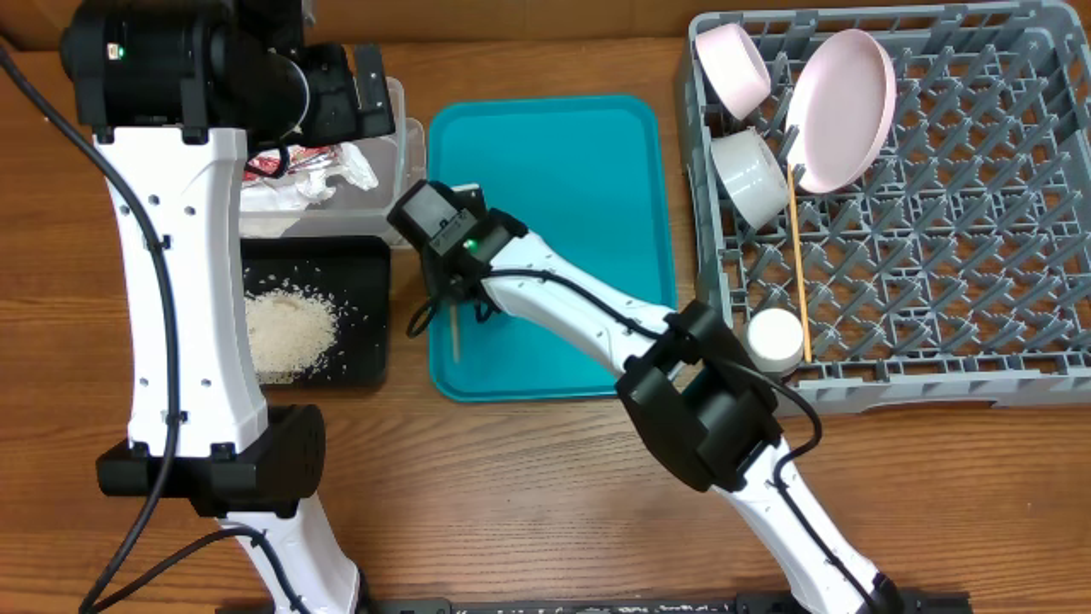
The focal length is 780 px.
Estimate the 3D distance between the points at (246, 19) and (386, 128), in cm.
13.1
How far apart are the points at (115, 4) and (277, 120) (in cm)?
13.1
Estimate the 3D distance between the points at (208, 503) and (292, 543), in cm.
7.2
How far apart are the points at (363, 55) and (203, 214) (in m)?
0.229
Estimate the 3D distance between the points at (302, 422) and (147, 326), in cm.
11.8
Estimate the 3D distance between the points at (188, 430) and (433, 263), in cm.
45.6
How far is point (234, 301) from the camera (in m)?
0.439
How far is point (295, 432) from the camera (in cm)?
48.3
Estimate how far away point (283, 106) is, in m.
0.509
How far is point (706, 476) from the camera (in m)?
0.568
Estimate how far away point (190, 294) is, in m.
0.409
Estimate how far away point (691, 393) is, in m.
0.599
